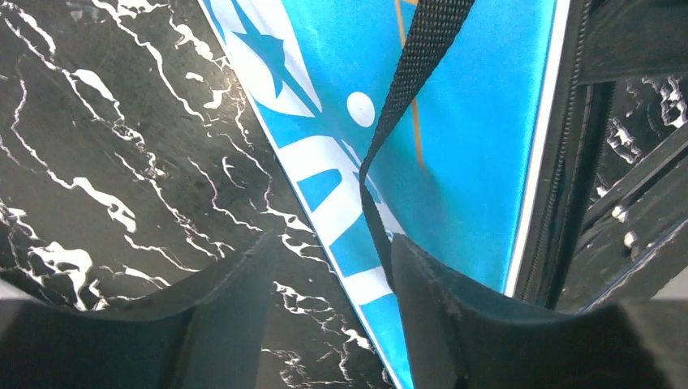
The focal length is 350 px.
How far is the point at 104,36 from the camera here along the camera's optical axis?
229mm

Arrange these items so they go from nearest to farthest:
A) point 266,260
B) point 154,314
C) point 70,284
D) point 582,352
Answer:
1. point 582,352
2. point 154,314
3. point 266,260
4. point 70,284

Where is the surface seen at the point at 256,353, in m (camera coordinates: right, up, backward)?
(-0.028, -0.054, -0.122)

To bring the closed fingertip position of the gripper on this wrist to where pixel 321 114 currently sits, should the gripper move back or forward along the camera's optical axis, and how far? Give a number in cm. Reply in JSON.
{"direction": "forward", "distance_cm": 10.7}

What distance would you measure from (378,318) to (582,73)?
0.757 ft

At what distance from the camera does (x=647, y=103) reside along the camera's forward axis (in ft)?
1.102

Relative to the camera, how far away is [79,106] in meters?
0.236

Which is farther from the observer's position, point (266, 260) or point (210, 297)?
point (266, 260)

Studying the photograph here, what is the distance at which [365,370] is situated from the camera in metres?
0.337

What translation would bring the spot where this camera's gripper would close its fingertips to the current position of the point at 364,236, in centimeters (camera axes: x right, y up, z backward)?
(2.3, -1.2, -12.5)

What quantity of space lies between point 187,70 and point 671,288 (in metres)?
0.551

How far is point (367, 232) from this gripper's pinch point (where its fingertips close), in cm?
12.4

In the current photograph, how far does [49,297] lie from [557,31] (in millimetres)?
346

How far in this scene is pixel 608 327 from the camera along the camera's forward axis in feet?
0.118

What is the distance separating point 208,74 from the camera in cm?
24.8

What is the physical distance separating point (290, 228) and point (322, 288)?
0.062m

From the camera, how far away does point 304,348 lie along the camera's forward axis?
1.038 feet

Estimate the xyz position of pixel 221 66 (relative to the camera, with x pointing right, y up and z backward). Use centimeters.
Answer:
(-8.2, 9.4, -24.9)

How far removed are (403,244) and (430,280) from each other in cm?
3.6

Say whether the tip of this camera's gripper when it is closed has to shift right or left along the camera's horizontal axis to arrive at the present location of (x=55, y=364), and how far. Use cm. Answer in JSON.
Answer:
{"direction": "left", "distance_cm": 3.0}

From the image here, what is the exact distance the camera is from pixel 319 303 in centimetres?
30.9

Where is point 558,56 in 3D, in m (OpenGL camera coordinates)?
(0.073, 0.047, -0.114)

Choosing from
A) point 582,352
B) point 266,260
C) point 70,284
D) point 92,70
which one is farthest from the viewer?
point 70,284

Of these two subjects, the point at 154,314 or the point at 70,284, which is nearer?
the point at 154,314

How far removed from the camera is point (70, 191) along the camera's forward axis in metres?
0.246

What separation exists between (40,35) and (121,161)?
9.0 cm

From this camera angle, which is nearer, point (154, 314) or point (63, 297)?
point (154, 314)
